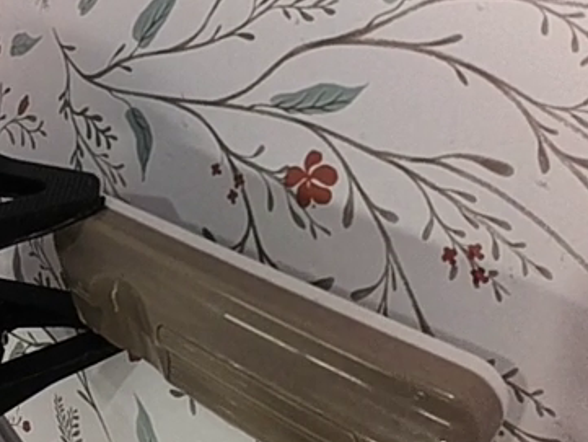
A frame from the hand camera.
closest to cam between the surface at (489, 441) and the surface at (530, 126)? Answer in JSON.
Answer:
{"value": "surface at (489, 441)"}
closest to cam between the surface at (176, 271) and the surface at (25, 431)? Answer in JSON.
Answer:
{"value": "surface at (176, 271)"}
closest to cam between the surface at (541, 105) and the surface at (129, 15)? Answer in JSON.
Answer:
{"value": "surface at (541, 105)"}
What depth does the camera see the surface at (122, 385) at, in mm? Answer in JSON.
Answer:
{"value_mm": 192}
